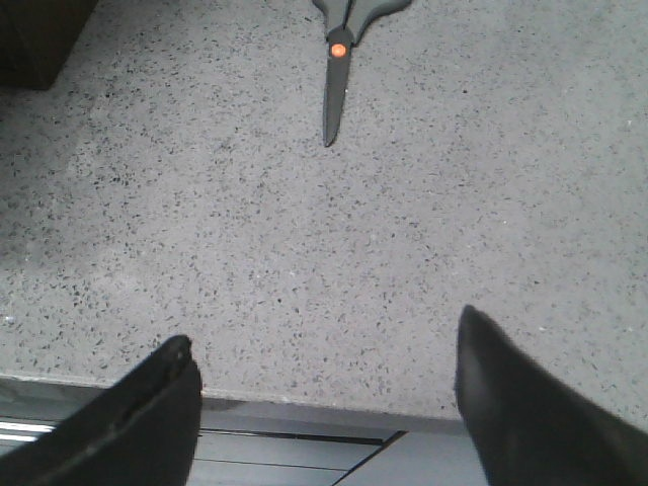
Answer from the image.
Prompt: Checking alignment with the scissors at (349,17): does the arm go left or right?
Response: right

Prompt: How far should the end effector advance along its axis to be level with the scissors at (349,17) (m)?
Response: 0.296

